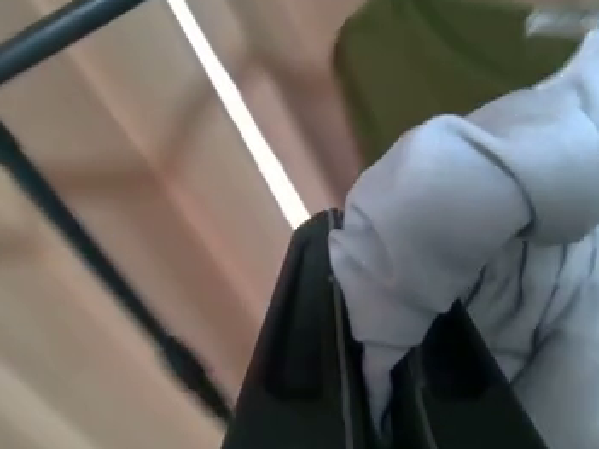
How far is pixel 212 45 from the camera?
1.678ft

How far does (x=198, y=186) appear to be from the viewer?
0.633 metres

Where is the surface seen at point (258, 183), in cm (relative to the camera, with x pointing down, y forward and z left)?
(-4.5, 60.8, 4.6)

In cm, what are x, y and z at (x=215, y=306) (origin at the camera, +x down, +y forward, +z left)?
(11.1, 74.0, 11.4)

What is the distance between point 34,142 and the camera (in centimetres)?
52.8

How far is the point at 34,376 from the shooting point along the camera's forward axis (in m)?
0.642

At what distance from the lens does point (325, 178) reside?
1.976ft

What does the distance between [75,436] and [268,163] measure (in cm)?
43.9

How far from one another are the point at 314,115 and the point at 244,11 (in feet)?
0.400

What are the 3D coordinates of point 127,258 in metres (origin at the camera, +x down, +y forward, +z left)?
(0.039, 0.629, 0.197)

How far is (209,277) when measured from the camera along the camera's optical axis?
2.366ft

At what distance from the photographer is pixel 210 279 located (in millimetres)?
724

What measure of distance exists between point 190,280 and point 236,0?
1.167ft

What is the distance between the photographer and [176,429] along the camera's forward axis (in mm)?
788

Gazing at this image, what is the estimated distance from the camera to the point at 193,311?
2.361ft
